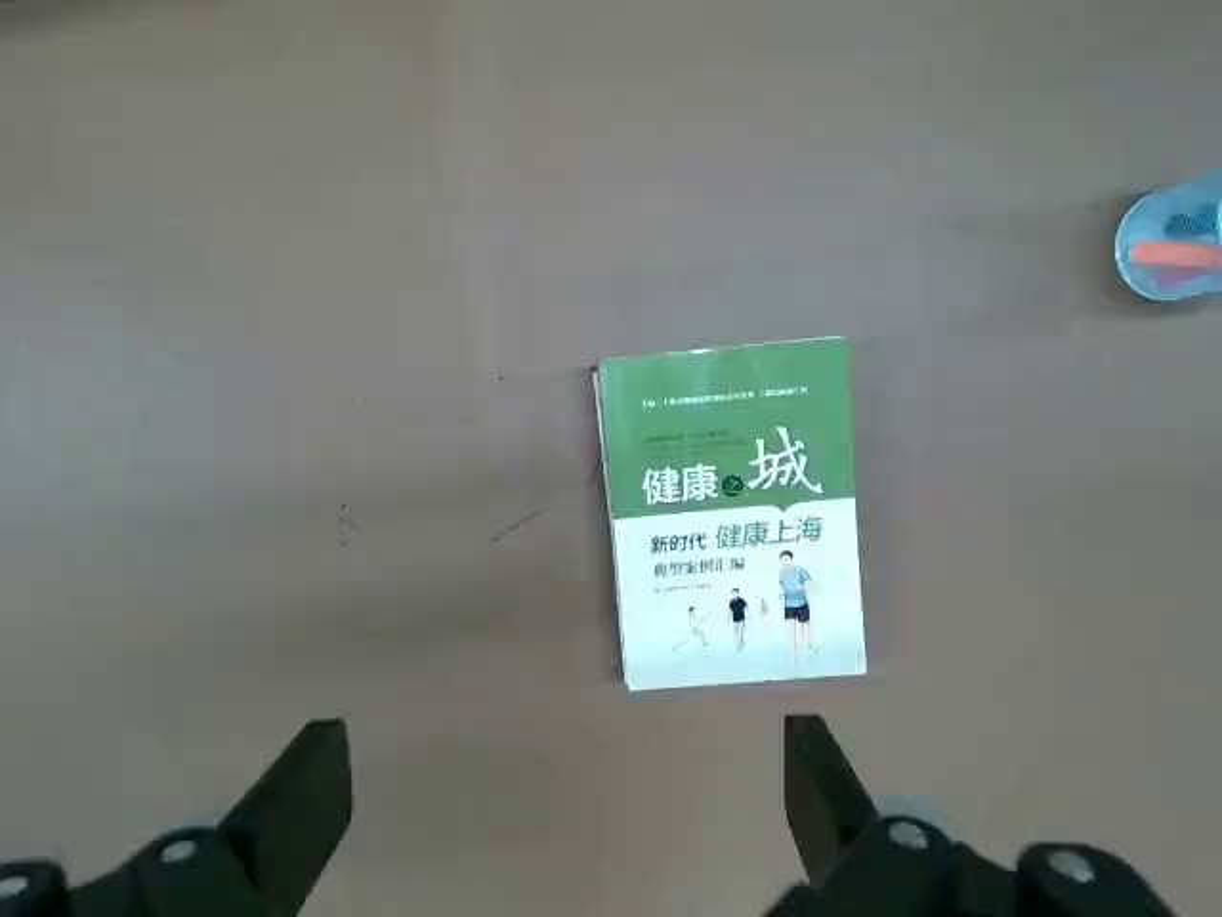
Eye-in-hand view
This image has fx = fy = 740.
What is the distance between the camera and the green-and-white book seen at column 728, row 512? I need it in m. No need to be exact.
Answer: It's about 0.52 meters away.
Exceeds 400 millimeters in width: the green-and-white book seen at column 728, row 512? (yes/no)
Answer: no
